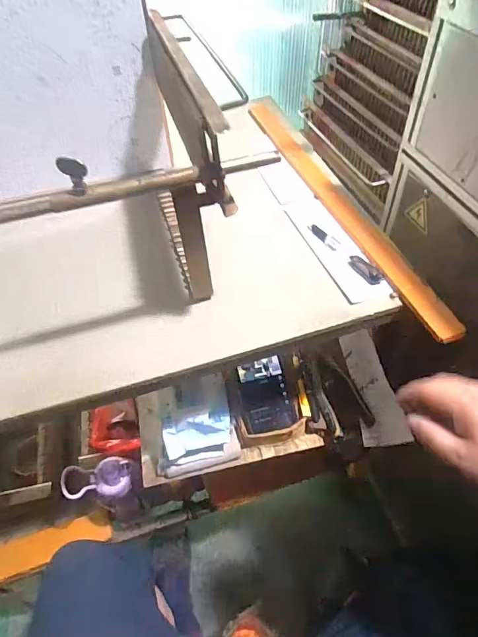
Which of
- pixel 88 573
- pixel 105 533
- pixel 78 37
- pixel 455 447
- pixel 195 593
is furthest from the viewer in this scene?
pixel 195 593

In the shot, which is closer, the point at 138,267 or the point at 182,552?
the point at 138,267

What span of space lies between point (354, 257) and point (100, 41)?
1.470ft

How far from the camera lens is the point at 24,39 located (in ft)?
1.74

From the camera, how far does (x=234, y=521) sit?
1068mm

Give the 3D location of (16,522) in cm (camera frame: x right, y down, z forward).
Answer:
(-45.7, 41.9, 84.5)

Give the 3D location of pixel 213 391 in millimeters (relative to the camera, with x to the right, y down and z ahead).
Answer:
(-39, 111, 630)

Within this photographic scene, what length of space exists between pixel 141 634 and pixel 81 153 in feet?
2.31

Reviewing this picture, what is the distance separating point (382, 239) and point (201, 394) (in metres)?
0.34

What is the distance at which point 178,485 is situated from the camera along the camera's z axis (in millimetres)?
877

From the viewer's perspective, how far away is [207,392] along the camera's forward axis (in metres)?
0.62

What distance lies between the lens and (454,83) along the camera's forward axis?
0.45 metres

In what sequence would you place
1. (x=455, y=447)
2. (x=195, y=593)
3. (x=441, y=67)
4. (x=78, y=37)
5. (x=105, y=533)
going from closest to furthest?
(x=455, y=447) → (x=441, y=67) → (x=78, y=37) → (x=105, y=533) → (x=195, y=593)

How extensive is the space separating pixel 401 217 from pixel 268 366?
0.31m

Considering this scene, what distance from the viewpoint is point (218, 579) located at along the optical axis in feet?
3.33

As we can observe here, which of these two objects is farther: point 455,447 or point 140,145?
point 140,145

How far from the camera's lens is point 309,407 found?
0.66 m

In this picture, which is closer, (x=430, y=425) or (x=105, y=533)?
(x=430, y=425)

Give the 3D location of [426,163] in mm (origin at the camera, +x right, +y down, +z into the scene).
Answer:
(239, -198, 526)

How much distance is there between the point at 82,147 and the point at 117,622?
2.286 feet

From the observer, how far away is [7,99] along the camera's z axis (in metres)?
0.57

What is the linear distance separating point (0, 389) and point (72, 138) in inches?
15.27

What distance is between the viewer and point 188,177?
368 millimetres
